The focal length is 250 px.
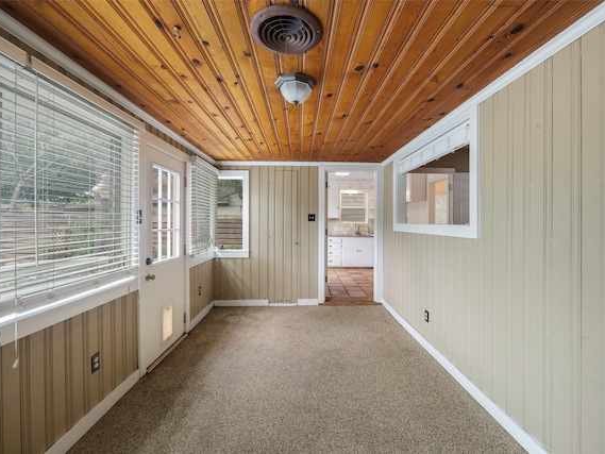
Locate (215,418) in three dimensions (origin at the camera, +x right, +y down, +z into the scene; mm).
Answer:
(-593, 1309, 1735)

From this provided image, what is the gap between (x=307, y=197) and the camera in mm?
4034

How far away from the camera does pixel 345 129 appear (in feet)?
8.39

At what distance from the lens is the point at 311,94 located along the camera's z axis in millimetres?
1817

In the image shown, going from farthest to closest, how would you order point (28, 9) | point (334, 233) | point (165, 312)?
point (334, 233), point (165, 312), point (28, 9)

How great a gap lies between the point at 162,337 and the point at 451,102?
3358 mm

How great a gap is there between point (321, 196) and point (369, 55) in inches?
105

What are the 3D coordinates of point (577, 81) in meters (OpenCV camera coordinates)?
(1.35, -0.71, 1.20)

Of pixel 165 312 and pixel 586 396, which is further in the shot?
pixel 165 312

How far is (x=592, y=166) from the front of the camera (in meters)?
1.14

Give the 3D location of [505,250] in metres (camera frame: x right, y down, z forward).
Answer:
(1.36, 0.16, 1.65)

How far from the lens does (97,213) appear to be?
172cm

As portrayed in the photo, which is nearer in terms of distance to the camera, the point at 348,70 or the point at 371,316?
the point at 348,70

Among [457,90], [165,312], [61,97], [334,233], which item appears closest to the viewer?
[61,97]

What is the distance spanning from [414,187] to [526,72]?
10.8 ft

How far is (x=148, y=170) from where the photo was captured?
2.24m

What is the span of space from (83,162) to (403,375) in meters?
2.89

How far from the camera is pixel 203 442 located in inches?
60.9

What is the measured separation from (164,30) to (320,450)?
2425 mm

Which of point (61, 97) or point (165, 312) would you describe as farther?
point (165, 312)

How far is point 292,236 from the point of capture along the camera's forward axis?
13.3 feet

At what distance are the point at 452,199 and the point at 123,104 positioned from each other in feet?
14.0

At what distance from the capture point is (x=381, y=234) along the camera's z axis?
158 inches
